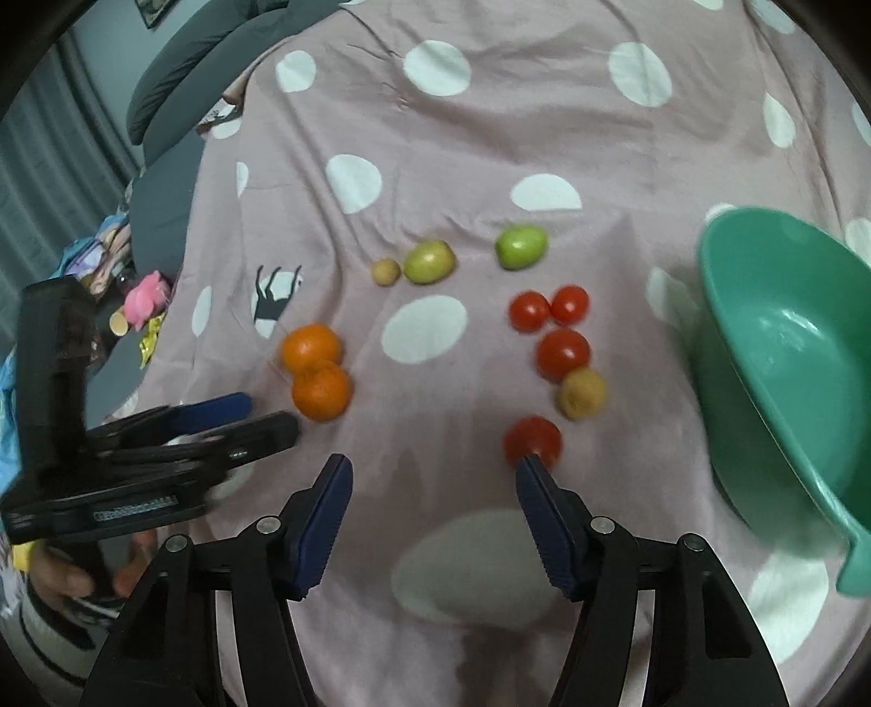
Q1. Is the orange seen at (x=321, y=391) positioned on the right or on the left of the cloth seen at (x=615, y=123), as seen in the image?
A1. Left

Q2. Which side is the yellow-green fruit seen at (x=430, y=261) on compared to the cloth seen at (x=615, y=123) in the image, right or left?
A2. Left

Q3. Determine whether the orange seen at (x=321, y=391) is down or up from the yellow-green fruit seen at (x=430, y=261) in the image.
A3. Down

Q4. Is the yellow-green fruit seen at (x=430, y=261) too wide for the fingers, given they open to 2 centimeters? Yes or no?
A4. Yes

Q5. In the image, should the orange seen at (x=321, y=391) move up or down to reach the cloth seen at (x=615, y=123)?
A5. Up

